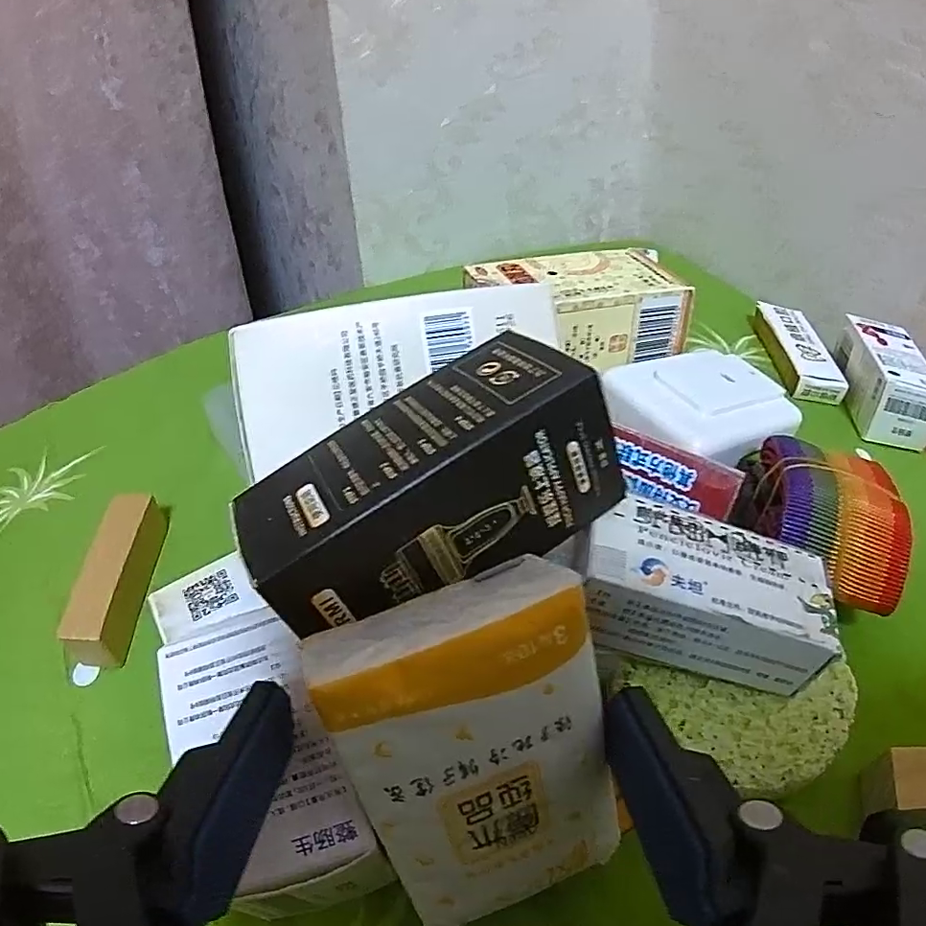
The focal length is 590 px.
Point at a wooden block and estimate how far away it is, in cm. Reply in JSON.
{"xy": [107, 594], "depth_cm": 17.6}
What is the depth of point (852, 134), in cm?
20.7
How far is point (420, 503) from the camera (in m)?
0.115
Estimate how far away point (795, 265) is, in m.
0.291
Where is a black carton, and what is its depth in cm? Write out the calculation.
Pixel: (491, 460)
Endpoints: (261, 593), (602, 398)
Size in the image = sqrt((602 - 261)^2 + (593 - 398)^2) = 393 px
Physical size: about 8.1 cm
Depth = focal length * physical size / size in the image = 590 * 8.1 / 393 = 12.2 cm
